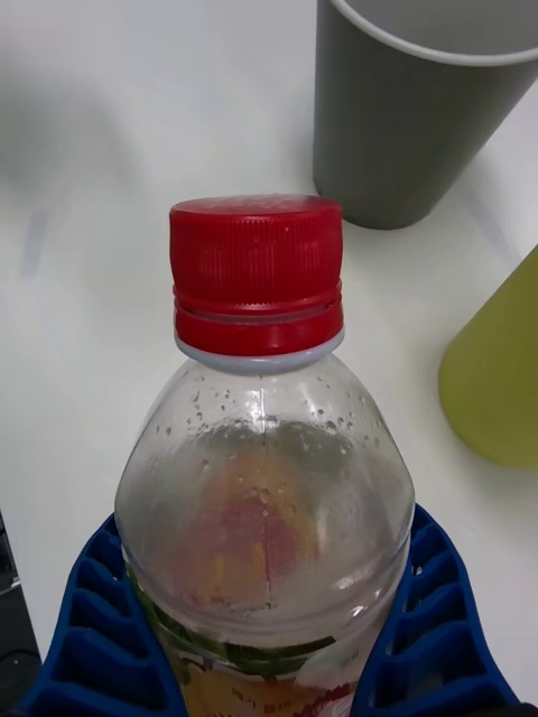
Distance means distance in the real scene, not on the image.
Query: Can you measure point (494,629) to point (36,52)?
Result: About 82.5 cm
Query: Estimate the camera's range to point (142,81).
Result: About 55.3 cm
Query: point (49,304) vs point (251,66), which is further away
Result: Point (251,66)
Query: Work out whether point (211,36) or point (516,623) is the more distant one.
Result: Point (211,36)
